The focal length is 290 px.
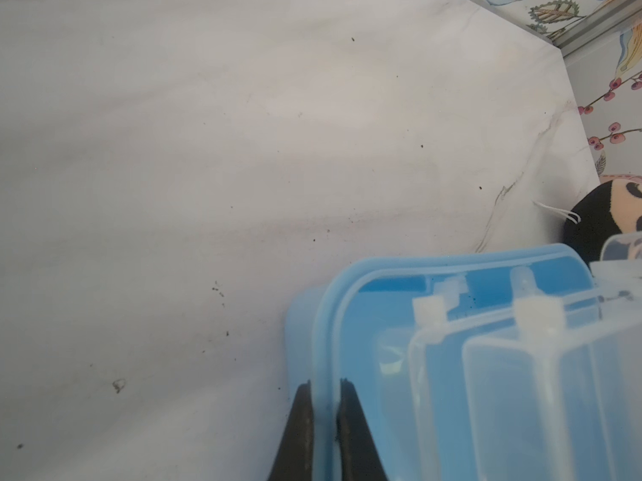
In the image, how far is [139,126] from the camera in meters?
0.133

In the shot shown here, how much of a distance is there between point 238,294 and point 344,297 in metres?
0.066

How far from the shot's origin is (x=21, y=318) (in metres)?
0.103

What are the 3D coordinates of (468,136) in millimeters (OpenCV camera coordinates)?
(141, -93, 268)

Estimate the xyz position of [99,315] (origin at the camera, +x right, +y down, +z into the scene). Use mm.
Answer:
(-86, 27, 114)

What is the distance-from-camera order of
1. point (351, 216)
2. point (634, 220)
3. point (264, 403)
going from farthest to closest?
1. point (634, 220)
2. point (351, 216)
3. point (264, 403)

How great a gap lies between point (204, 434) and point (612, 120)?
69.4cm

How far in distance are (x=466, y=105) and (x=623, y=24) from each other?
424 mm

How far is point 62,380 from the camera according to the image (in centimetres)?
10.6

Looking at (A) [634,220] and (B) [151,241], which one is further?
(A) [634,220]

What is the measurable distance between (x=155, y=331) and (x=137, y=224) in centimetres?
4.4

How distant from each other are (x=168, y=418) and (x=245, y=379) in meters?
0.032

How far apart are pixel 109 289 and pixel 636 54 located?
2.382ft

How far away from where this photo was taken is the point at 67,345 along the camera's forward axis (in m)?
0.108

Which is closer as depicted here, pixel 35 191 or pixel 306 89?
pixel 35 191

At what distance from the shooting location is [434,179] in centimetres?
23.0

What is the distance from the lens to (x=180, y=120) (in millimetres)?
142

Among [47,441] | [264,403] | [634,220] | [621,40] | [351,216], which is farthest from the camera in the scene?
[621,40]

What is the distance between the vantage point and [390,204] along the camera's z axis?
0.200 m

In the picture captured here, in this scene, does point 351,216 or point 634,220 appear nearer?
point 351,216

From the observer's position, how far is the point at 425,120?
240mm

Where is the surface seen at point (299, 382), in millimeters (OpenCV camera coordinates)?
(-10, 65, 141)

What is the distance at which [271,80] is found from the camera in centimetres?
17.1
